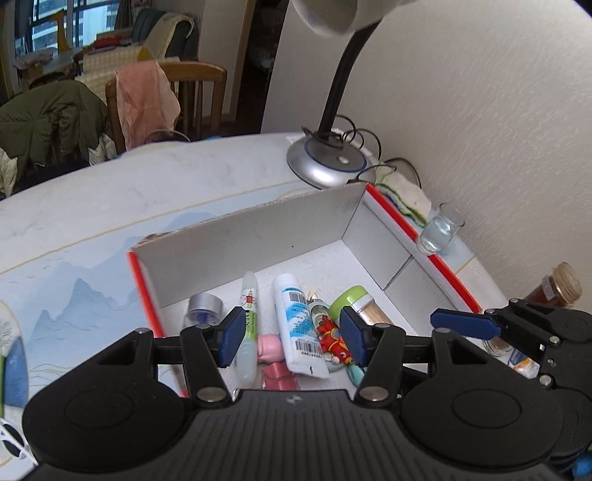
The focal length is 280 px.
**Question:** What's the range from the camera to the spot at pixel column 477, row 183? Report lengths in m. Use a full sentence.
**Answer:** The spot at pixel column 477, row 183 sits 0.495 m from the camera.

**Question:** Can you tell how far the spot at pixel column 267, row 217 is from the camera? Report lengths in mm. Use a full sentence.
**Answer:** The camera sees the spot at pixel column 267, row 217 at a depth of 285 mm.

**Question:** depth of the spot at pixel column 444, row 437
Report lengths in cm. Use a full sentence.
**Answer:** From where the picture was taken, the spot at pixel column 444, row 437 is about 4.0 cm away.

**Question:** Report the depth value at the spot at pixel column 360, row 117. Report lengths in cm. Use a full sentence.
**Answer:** In camera coordinates, the spot at pixel column 360, row 117 has a depth of 70.2 cm.

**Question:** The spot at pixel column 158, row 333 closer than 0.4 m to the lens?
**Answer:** yes

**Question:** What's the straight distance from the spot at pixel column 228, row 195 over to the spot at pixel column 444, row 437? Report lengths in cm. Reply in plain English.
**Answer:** Straight-line distance, the spot at pixel column 228, row 195 to the spot at pixel column 444, row 437: 43.3 cm.

